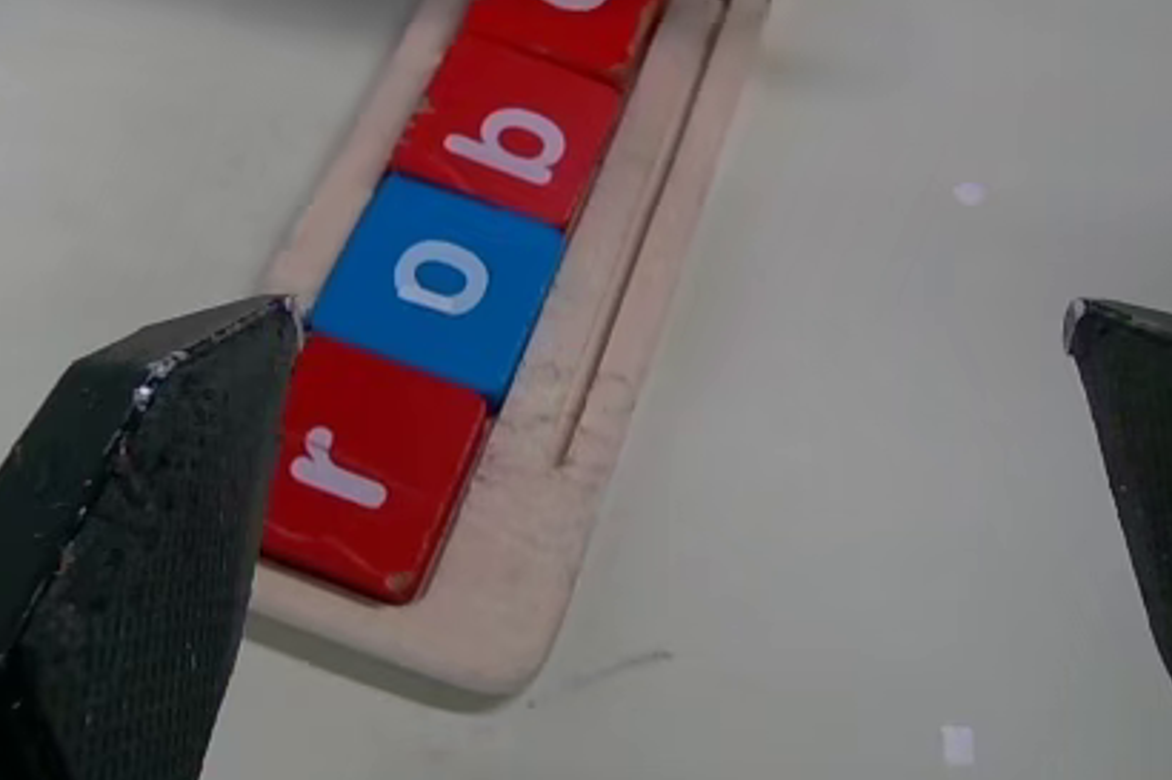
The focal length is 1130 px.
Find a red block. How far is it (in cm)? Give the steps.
Location: (358, 461)
Endpoints: (324, 578), (403, 367)
Size in the image = √((403 − 324)² + (578 − 367)²) = 225 px
True size ≈ 3.0 cm
Depth = focal length × true size ÷ size in the image = 1130 × 3.0 ÷ 225 = 15.1 cm
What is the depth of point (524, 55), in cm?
19.0
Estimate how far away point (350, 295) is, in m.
0.163
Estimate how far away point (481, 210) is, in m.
0.174
